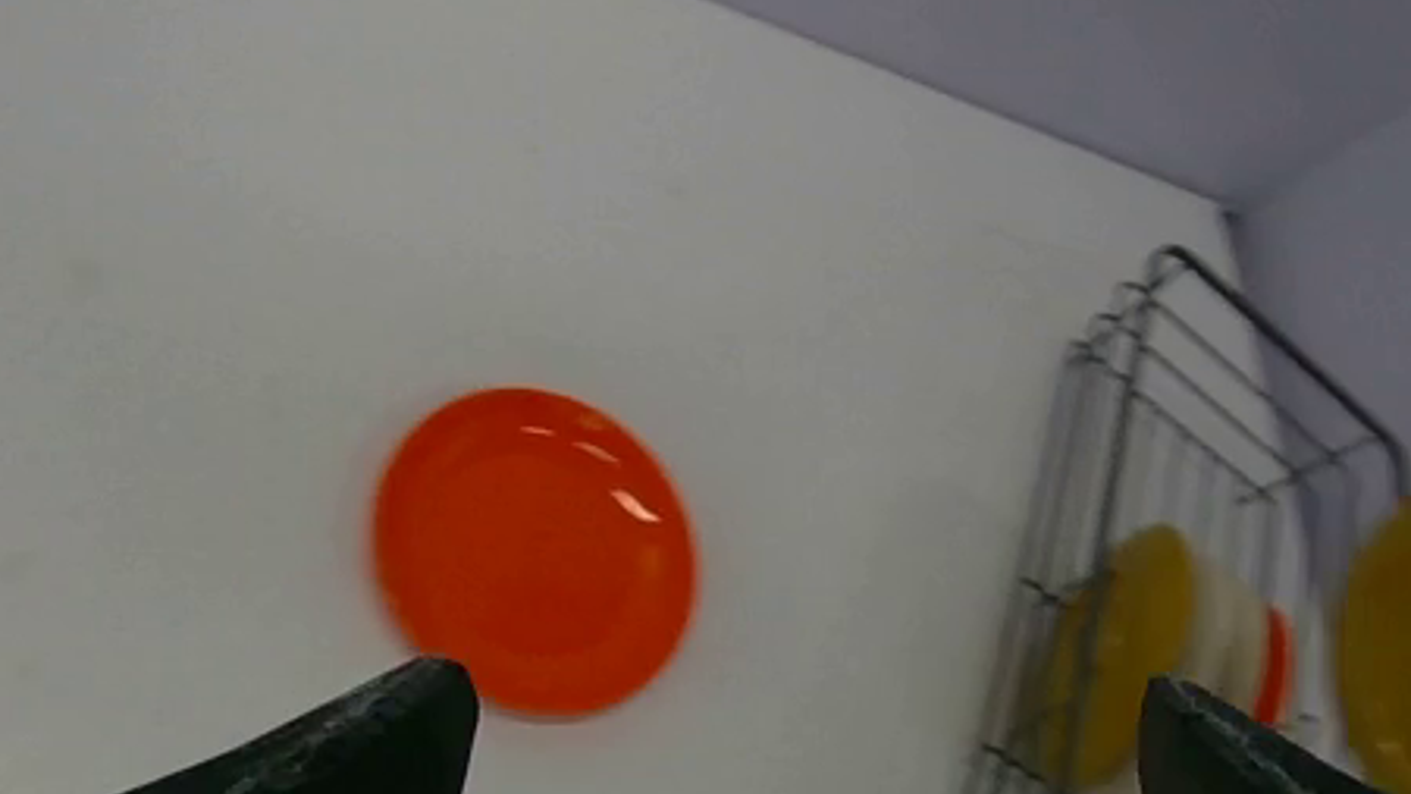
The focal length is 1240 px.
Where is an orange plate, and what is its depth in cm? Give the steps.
Location: (528, 528)
Edges: (403, 448), (674, 652)
Apparent size = √((674 − 403)² + (652 − 448)²) = 339 px
True size ≈ 14.6 cm
Distance = focal length × true size / apparent size = 1240 × 14.6 / 339 = 53.4 cm
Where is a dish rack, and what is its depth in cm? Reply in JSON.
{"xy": [1199, 422], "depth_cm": 86.4}
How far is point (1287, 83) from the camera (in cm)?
89.0
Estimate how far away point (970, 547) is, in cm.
69.7
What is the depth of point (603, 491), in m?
0.565
